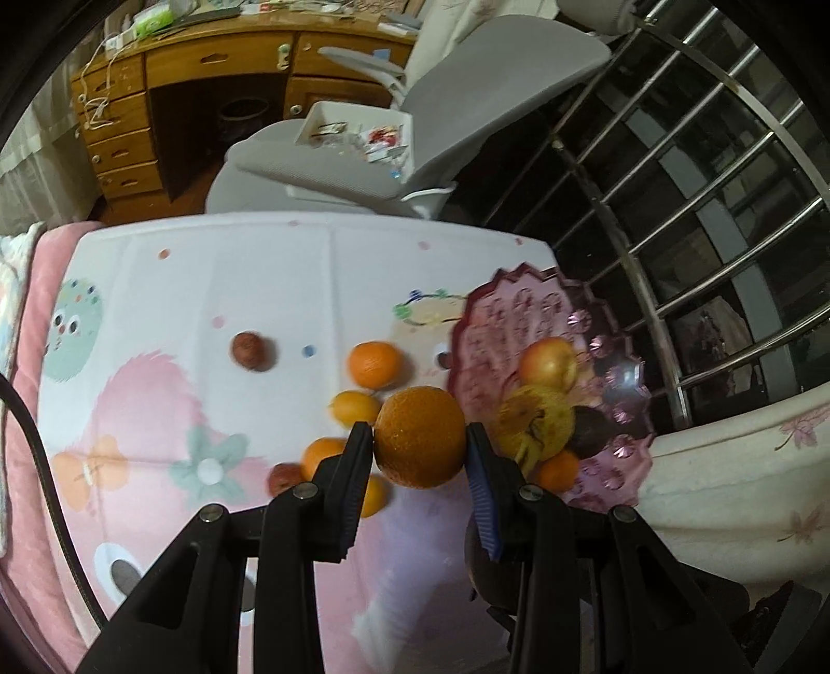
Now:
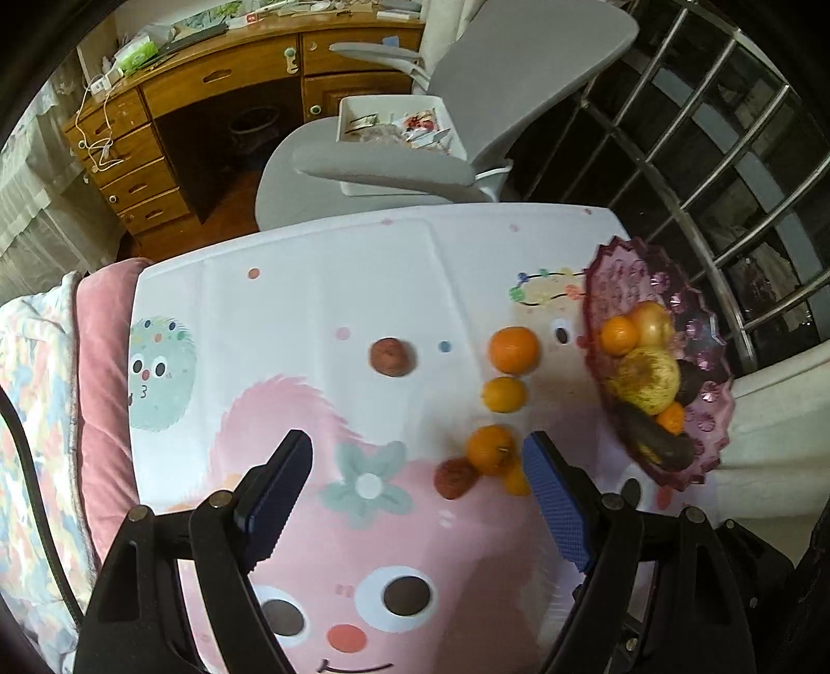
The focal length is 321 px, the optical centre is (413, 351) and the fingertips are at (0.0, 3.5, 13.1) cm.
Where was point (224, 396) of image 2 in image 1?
[113, 362]
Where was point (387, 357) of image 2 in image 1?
[241, 349]
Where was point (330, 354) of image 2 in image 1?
[203, 339]
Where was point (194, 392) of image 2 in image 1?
[93, 352]
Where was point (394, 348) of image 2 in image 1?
[250, 342]
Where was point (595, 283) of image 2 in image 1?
[486, 309]
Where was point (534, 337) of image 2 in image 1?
[402, 356]
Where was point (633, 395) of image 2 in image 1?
[510, 435]
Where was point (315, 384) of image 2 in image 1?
[183, 364]
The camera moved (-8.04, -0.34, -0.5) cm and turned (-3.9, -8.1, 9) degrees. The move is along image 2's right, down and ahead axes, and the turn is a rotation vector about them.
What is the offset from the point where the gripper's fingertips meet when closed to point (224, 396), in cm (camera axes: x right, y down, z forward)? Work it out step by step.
Match in image 1: (113, 362)
Lens distortion: too large to triangulate
Depth ≈ 23.8 cm
Right of the camera ≈ -16.2 cm
Down from the camera ≈ 3.9 cm
From the fingertips = (right, down, depth) − fingertips = (-16.2, 3.9, 23.8) − (0.0, 3.5, 13.1) = (-16.2, 0.4, 10.7) cm
Between the fingers? no
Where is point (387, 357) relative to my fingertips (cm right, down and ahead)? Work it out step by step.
Match in image 1: (241, 349)
Lens distortion: too large to triangulate
Depth ≈ 24.6 cm
Right of the camera = (x − centre x) × depth / focal length = (387 − 413) × 24.6 / 321 = -2.0 cm
Down from the camera = (y − centre y) × depth / focal length = (357 − 351) × 24.6 / 321 = 0.5 cm
From the fingertips = (right, down, depth) − fingertips = (-2.0, 0.5, 24.6) − (0.0, 3.5, 13.1) = (-2.0, -3.0, 11.5) cm
Between the fingers? no
